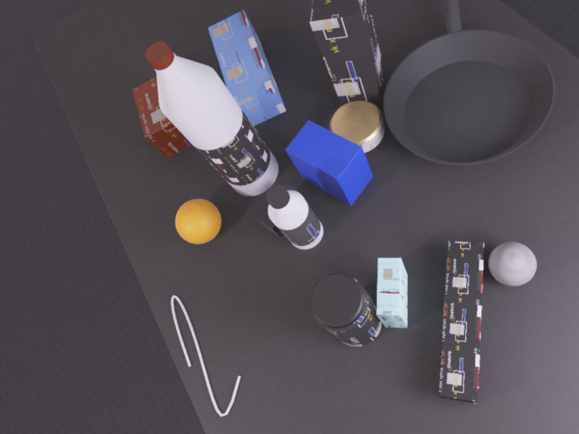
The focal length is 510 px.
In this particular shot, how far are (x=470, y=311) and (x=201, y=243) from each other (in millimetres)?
417

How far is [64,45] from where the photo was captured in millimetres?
1178

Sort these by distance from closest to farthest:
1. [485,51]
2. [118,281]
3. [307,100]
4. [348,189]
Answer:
1. [348,189]
2. [485,51]
3. [307,100]
4. [118,281]

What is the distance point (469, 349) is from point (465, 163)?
9.94 inches

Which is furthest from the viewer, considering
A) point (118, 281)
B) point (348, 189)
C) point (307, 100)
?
point (118, 281)

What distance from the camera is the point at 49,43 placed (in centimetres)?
120.0

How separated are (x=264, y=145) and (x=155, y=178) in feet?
0.818

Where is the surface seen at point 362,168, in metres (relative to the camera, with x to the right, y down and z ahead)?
(0.109, -0.071, 0.752)

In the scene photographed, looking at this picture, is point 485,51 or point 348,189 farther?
point 485,51

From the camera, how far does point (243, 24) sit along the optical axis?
91.4 centimetres

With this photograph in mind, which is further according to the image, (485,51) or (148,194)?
(148,194)

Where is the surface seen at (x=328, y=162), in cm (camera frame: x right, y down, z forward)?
(5.5, -7.8, 72.1)

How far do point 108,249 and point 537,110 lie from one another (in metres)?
1.676

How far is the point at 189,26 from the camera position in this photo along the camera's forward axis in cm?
106.6

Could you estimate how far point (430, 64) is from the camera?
824 millimetres

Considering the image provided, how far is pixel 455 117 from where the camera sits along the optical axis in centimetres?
78.5

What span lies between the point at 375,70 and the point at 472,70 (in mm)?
159

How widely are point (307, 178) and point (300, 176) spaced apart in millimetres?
27

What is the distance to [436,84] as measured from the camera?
81.9cm

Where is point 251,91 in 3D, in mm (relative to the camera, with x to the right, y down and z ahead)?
(-63, -210, 846)

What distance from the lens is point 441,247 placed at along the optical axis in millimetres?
717

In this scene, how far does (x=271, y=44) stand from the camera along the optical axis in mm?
973
